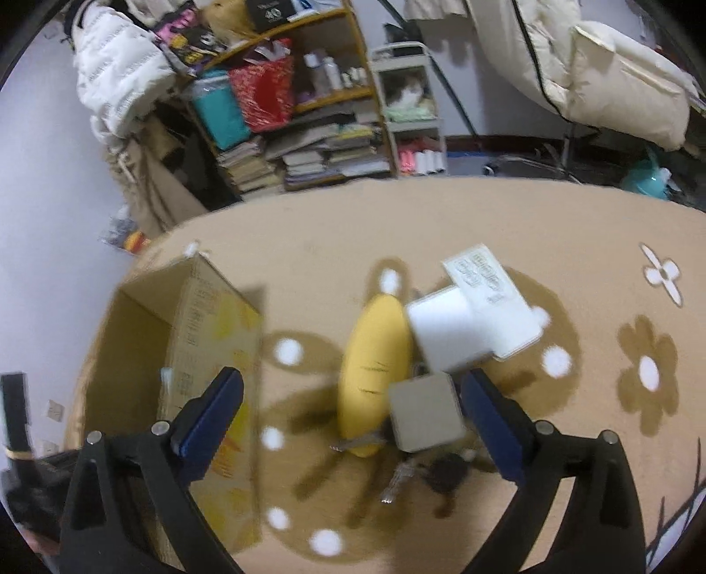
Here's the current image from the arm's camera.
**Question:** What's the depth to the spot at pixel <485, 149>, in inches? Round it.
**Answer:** 41

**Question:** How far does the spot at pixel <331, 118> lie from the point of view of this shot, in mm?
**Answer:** 888

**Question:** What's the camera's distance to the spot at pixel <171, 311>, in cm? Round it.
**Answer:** 26

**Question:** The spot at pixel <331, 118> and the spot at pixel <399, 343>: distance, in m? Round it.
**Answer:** 0.98

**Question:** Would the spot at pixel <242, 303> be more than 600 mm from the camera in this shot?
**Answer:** No

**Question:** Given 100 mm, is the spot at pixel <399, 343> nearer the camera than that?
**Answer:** No

